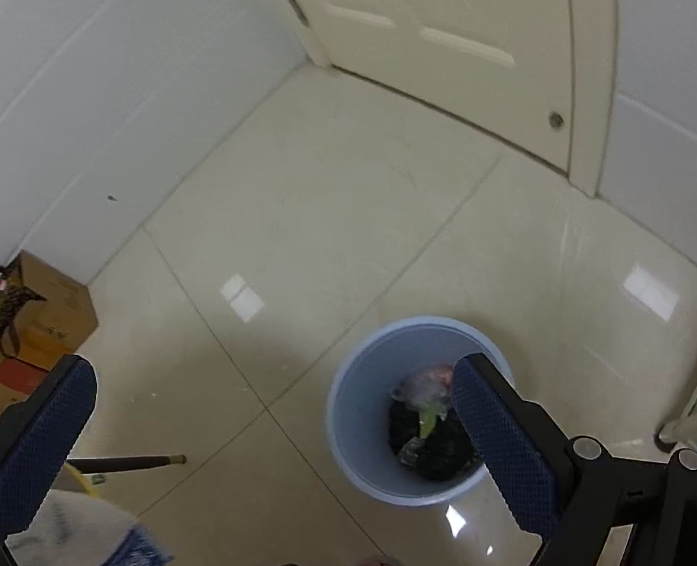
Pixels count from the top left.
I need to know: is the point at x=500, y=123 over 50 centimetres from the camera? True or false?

True

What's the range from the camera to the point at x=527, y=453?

Approximately 8.2 centimetres

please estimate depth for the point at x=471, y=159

Approximately 93.5 centimetres

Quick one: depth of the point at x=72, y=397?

Approximately 9.2 centimetres

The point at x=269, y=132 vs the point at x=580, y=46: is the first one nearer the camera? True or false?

False

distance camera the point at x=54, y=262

Approximately 108.7 centimetres

